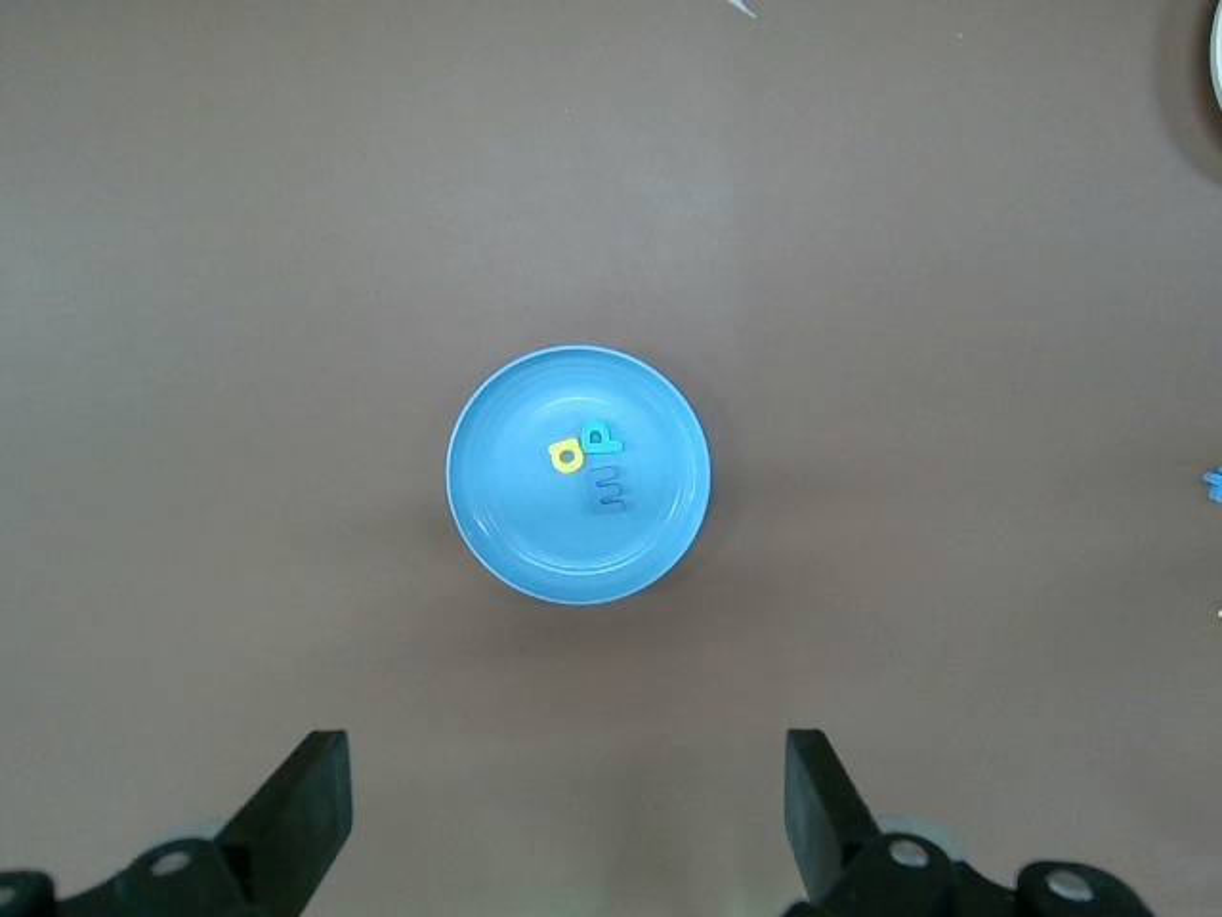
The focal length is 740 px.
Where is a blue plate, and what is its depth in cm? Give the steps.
Pixel: (579, 476)
Edges: (447, 474), (709, 474)
Apparent size = 709 - 447 = 262 px
Physical size ~ 19.5 cm
Distance from the camera = focal length * physical size / apparent size = 740 * 19.5 / 262 = 55.1 cm
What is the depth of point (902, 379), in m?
0.564
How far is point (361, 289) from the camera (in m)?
0.550
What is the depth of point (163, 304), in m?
0.551
